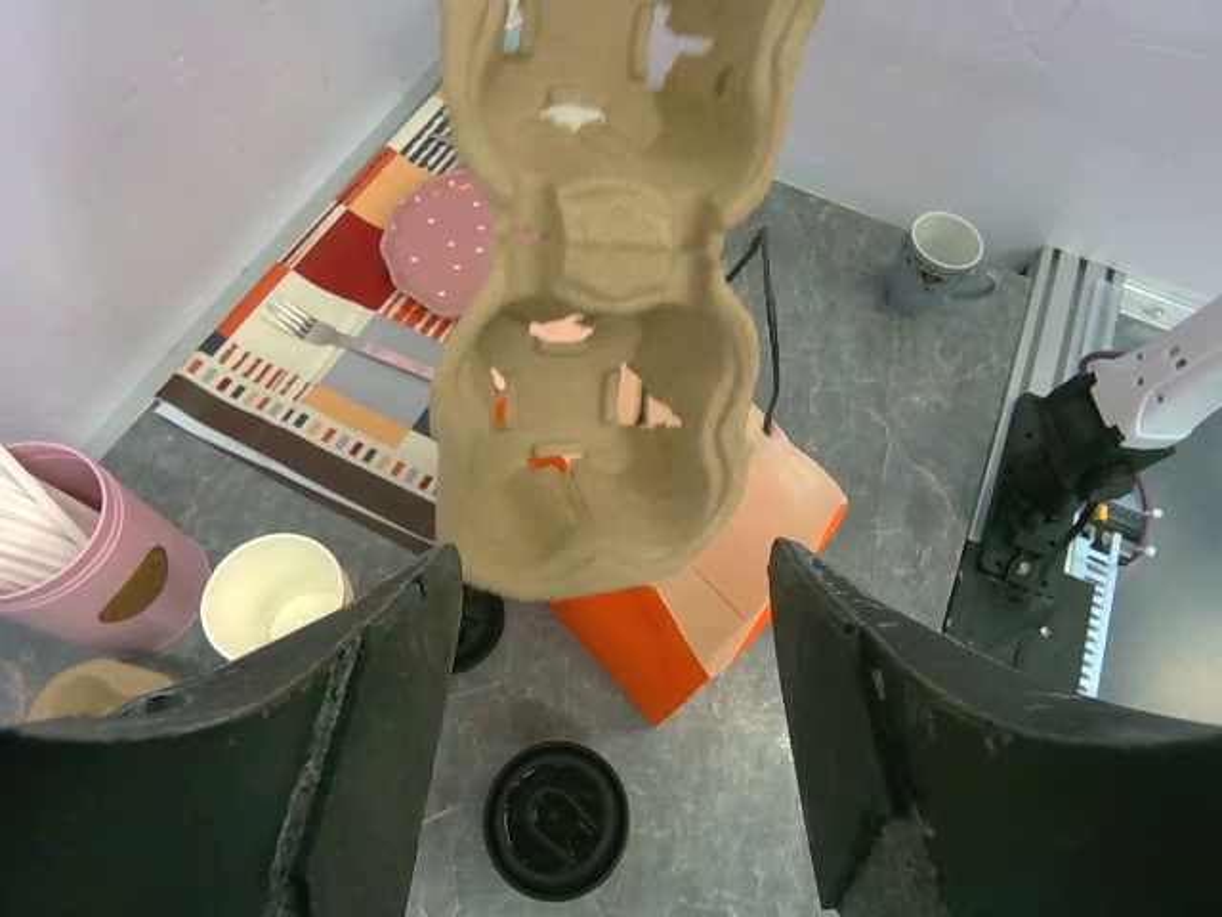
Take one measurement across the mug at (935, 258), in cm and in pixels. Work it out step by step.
Real size ≈ 8.6 cm
Edges: (925, 213), (946, 301)
Size in pixels = √((946 - 925)² + (301 - 213)²) = 90 px
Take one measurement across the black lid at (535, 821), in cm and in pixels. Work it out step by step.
Real size ≈ 8.5 cm
Edges: (485, 821), (627, 821)
Size in pixels = 627 - 485 = 142 px
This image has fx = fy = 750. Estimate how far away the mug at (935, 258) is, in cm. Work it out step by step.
Depth = focal length × real size / size in pixels = 750 × 8.6 / 90 = 71.7 cm
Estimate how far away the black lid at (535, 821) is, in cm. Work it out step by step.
Depth = focal length × real size / size in pixels = 750 × 8.5 / 142 = 44.9 cm
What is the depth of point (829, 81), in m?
0.762
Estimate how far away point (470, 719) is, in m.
0.563
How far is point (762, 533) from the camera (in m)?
0.352
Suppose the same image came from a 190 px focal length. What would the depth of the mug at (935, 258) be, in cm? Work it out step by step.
Depth = focal length × real size / size in pixels = 190 × 8.6 / 90 = 18.2 cm
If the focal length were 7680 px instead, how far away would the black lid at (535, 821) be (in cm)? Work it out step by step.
Depth = focal length × real size / size in pixels = 7680 × 8.5 / 142 = 459.7 cm
